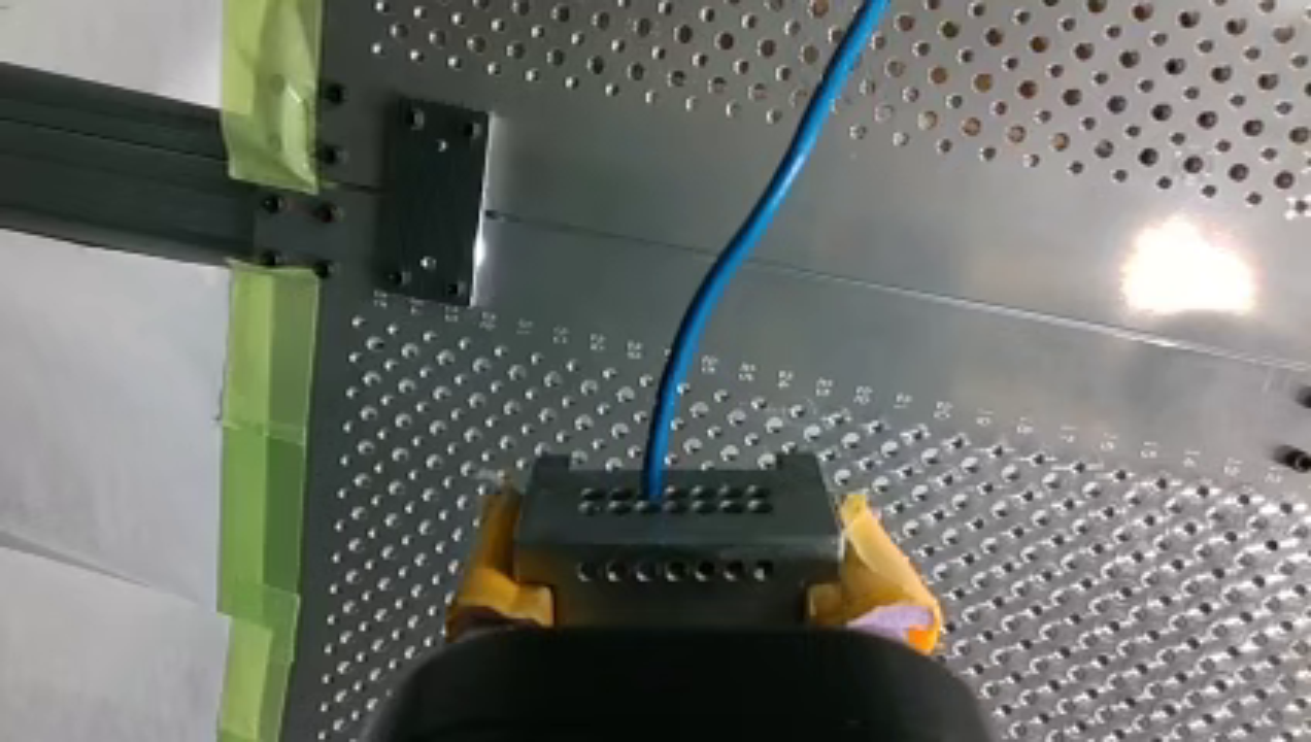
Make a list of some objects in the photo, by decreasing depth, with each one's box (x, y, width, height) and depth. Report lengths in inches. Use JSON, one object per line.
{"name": "green tape", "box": [220, 266, 98, 476], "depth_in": 20.7}
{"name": "black metal bracket", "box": [0, 65, 489, 241], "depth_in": 20.1}
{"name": "green tape", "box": [223, 0, 99, 192], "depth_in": 18.6}

